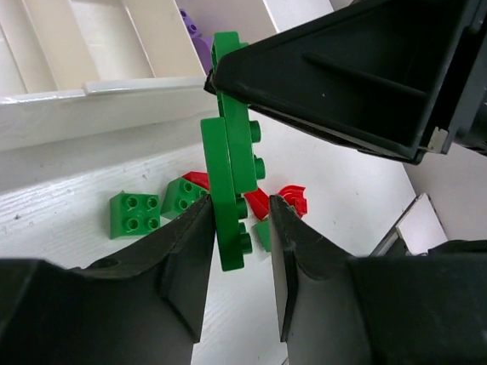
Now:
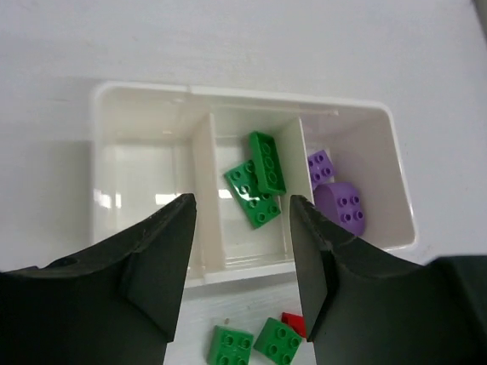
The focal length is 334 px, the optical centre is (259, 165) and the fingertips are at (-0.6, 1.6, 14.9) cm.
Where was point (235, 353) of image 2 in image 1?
[141, 214]
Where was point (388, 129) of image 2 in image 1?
out of view
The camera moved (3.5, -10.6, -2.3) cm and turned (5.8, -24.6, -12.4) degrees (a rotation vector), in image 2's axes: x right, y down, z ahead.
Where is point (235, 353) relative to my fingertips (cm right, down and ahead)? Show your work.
Same point in image 1: (141, 214)
Lens distortion: small
Without the rotation = (141, 214) rotated by (-5.8, 24.6, 12.4) degrees = (276, 235)
Shift in y = 235 − 353 = -118 px
Pixels from centre = 235 − 165 = 70 px
Depth = (focal length × move down − pixels from centre × move ahead) / shift = (334 × (-10.6) − 70 × (-2.3)) / (-118) = (-3540.4 − (-161)) / (-118) = -3379.4 / (-118) = 28.6 cm
Right of the camera ≈ -2.1 cm
Down from the camera ≈ 16.3 cm
From the fingertips = (right, down, depth) − fingertips = (-2.1, 16.3, 28.6) − (-0.6, 1.6, 14.9) = (-1.5, 14.7, 13.7) cm
Between the fingers? no
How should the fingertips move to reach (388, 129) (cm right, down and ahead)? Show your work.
Same point in image 1: out of view, so can't triangulate
Depth ≈ 32.5 cm
Right of the camera = (x − centre x) × depth / focal length = (388 − 259) × 32.5 / 334 = 12.6 cm
Down from the camera = (y − centre y) × depth / focal length = (129 − 165) × 32.5 / 334 = -3.5 cm
From the fingertips = (right, down, depth) − fingertips = (12.6, -3.5, 32.5) − (-0.6, 1.6, 14.9) = (13.2, -5.1, 17.6) cm
Between the fingers? no
